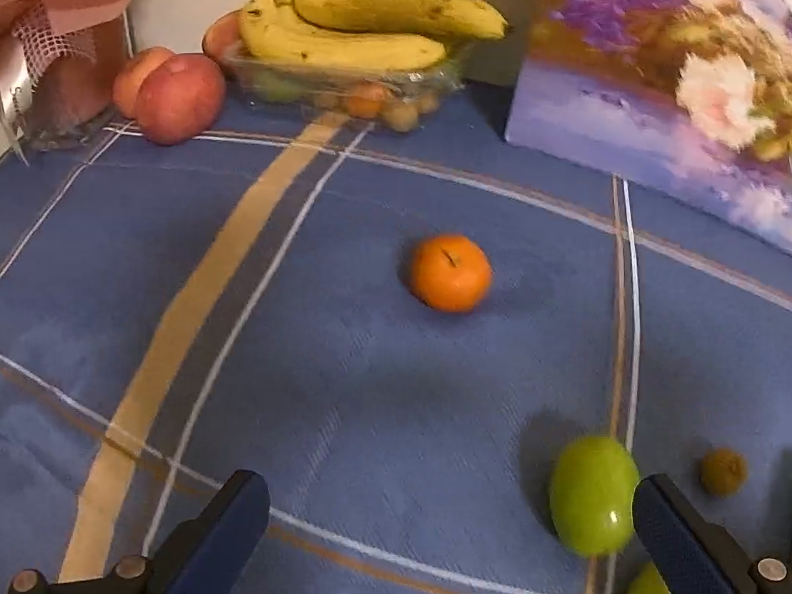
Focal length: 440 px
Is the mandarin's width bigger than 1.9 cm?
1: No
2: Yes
2
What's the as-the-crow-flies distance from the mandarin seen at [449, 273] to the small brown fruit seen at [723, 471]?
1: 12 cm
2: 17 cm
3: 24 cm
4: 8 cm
2
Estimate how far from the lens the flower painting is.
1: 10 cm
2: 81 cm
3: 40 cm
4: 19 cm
4
